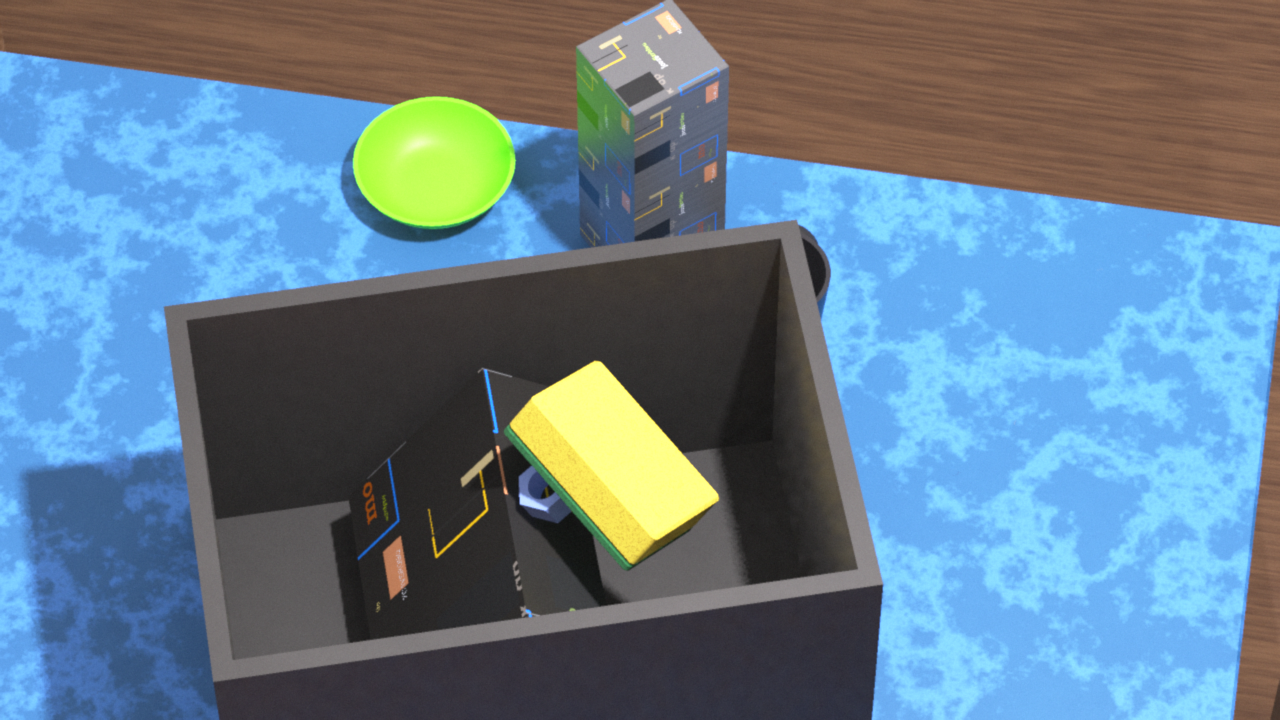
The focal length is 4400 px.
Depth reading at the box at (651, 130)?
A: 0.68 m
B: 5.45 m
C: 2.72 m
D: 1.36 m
C
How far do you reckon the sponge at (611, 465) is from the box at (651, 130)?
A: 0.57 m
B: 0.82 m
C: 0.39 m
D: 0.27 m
D
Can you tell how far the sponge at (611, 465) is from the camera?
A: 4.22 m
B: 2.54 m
B
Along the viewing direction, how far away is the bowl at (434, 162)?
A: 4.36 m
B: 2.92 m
B
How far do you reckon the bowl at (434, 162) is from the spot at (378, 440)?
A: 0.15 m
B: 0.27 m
B
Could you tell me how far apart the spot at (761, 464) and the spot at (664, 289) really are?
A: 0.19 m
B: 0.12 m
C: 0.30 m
A
